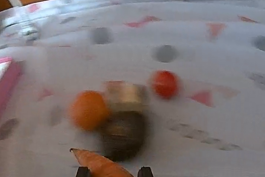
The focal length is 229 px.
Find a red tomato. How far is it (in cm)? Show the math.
Pixel: (164, 84)
Endpoints: (165, 70), (165, 100)
Apparent size = 100 - 70 = 30 px
True size ≈ 3.0 cm
Depth = focal length × true size / apparent size = 229 × 3.0 / 30 = 22.9 cm
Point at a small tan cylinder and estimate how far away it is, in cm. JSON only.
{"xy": [126, 95], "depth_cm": 21.0}
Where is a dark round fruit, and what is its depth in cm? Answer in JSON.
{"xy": [122, 137], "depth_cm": 18.5}
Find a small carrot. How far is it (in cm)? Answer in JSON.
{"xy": [109, 174], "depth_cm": 11.5}
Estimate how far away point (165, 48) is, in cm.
28.9
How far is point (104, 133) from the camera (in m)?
0.20
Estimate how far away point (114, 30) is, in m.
0.31
